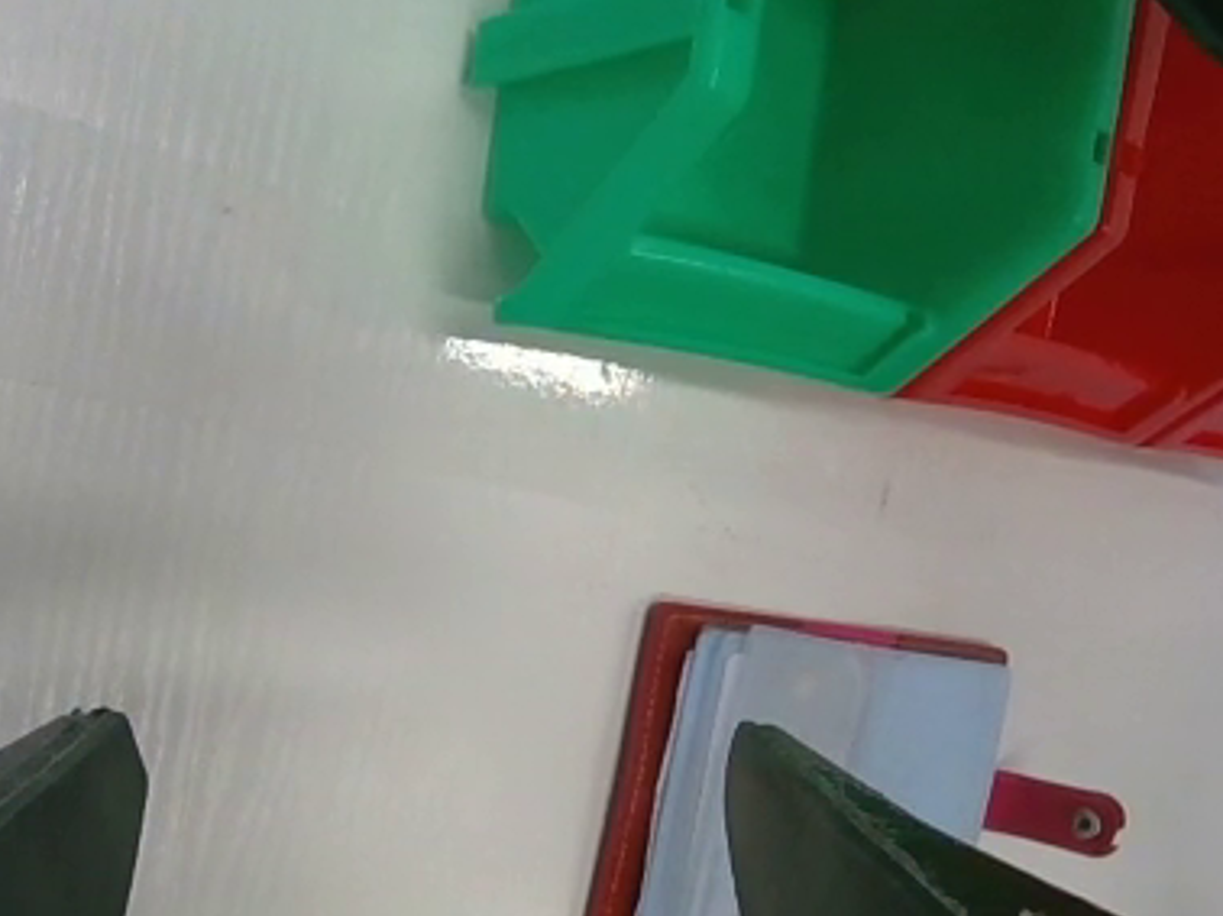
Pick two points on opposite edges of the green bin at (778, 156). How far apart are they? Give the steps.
Real size ≈ 13.7 cm
Opposite edges: (485, 23), (1112, 134)
Apparent size = sqrt((1112 - 485)^2 + (134 - 23)^2) = 637 px
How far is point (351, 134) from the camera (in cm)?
25.8
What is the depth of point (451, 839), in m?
0.305
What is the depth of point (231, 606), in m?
0.262
